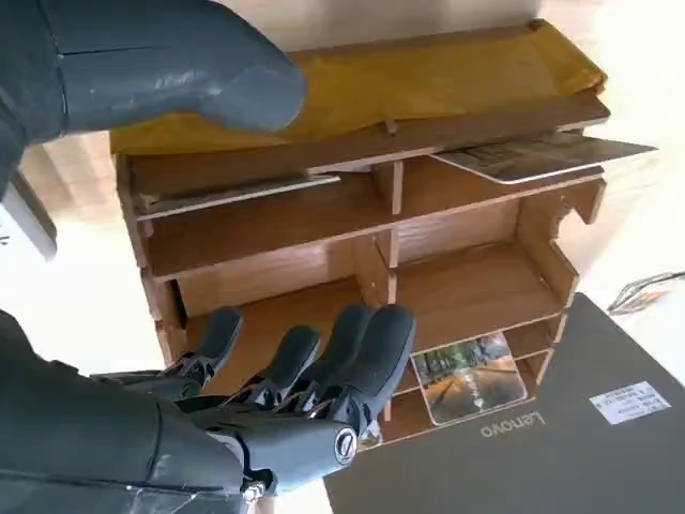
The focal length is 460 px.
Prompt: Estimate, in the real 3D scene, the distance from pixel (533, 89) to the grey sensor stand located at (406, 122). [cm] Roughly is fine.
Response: No grey sensor stand visible.

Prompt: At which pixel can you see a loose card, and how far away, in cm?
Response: (539, 157), 16 centimeters

